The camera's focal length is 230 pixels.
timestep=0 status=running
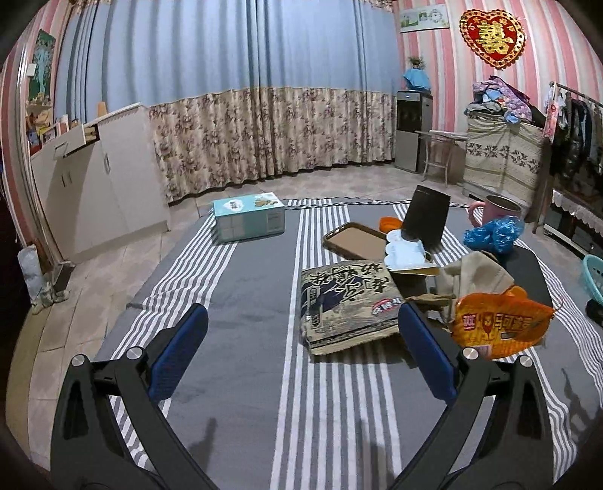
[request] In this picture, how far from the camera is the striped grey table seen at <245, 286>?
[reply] Maybe 257 millimeters.
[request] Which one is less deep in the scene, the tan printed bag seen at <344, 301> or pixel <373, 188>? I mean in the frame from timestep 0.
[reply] the tan printed bag seen at <344, 301>
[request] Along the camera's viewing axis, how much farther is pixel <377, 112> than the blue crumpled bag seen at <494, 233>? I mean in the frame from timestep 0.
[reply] By about 2198 millimeters.
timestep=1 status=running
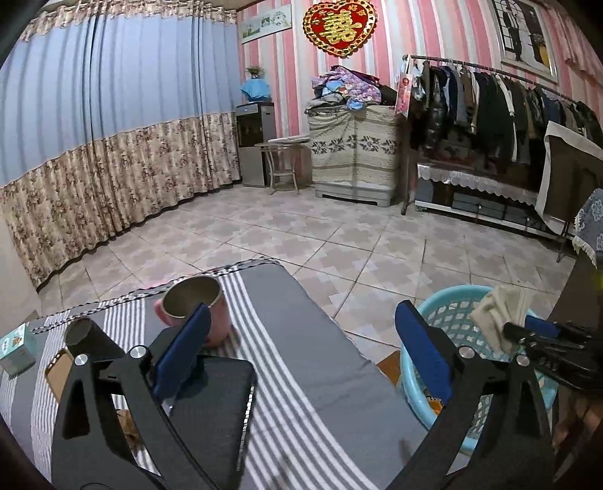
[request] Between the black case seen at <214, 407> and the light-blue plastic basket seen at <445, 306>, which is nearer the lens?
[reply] I'd say the black case.
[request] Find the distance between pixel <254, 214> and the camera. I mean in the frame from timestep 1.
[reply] About 1943 millimeters.
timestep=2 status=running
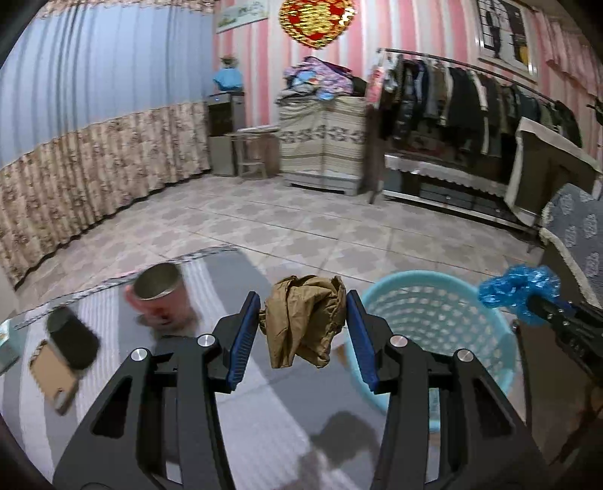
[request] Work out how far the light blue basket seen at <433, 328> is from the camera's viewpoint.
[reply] 346 millimeters.
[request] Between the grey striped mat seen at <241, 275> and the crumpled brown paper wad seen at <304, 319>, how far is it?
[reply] Roughly 285 millimeters.
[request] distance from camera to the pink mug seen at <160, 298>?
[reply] The pink mug seen at <160, 298> sits about 223 millimeters away.
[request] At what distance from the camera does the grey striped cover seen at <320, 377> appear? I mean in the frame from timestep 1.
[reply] 214 millimeters from the camera.
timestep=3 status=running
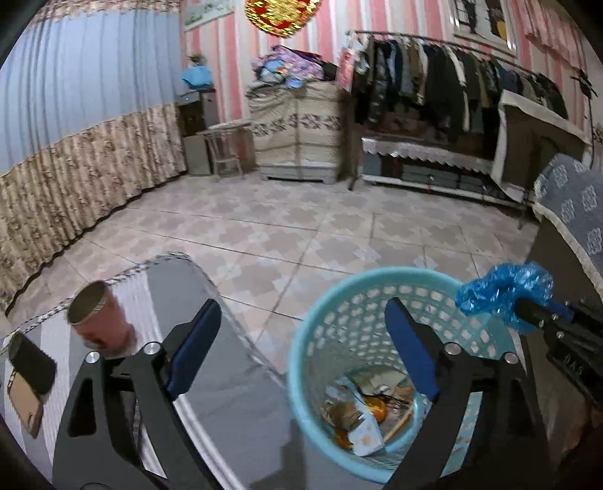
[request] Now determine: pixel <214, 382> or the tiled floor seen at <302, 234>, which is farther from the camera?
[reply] The tiled floor seen at <302, 234> sits farther back.
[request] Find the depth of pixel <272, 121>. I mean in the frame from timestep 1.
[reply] I'd say 2496 millimeters.
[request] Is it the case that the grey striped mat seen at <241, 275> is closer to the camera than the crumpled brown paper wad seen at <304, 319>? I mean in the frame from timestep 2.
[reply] no
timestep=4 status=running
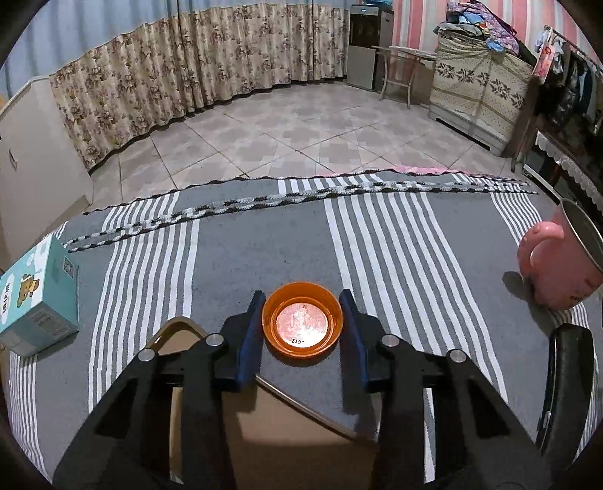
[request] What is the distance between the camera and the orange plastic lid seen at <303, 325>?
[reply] Its depth is about 111 millimeters.
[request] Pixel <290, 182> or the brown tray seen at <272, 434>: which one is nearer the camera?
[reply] It looks like the brown tray seen at <272, 434> is nearer.
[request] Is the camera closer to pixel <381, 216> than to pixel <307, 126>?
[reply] yes
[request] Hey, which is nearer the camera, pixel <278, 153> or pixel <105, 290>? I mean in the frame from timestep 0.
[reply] Pixel <105, 290> is closer.
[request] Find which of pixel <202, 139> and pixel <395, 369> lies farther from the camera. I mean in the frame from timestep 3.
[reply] Pixel <202, 139> is more distant.
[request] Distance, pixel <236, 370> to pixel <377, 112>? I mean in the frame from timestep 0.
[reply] About 3009 millimeters apart.
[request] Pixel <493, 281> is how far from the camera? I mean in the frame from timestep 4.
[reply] Maybe 125 millimeters.
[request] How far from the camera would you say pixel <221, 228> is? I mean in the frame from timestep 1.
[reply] 1721 millimeters from the camera.
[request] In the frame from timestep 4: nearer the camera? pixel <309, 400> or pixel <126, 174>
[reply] Pixel <309, 400> is closer.
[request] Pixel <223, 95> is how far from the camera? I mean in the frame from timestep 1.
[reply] The depth is 2333 millimeters.
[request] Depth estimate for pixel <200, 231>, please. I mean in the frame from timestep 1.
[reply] Maybe 1701 millimeters.
